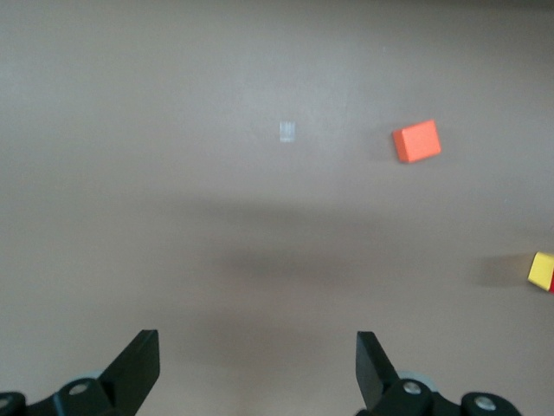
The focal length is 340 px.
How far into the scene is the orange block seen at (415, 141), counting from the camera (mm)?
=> 487 mm.
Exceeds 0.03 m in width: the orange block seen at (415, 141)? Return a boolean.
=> True
